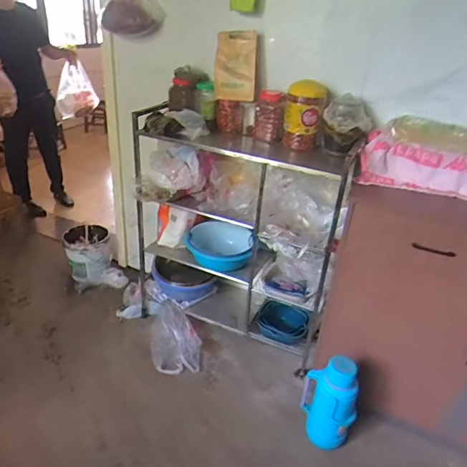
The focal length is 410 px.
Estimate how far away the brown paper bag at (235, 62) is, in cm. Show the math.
Edge pixels: (237, 30), (233, 101)
Real size ≈ 29.1 cm
Apparent size = √((237 − 233)² + (101 − 30)²) = 71 px
Depth = focal length × real size ÷ apparent size = 410 × 29.1 ÷ 71 = 168.0 cm
